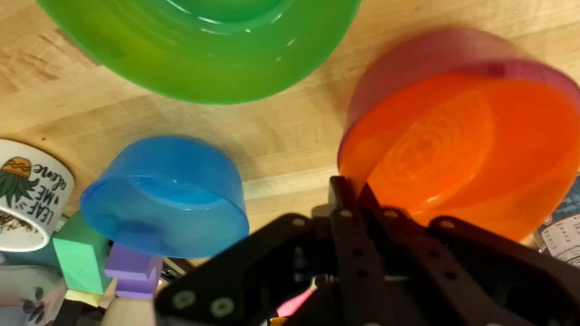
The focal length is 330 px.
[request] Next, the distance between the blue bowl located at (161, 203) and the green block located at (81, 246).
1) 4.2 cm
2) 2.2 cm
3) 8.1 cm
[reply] 3
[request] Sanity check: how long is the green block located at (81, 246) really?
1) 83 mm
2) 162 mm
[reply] 1
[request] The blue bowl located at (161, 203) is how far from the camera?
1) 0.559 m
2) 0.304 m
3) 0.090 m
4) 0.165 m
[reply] 2
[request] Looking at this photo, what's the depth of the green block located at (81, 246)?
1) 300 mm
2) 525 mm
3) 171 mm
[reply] 1
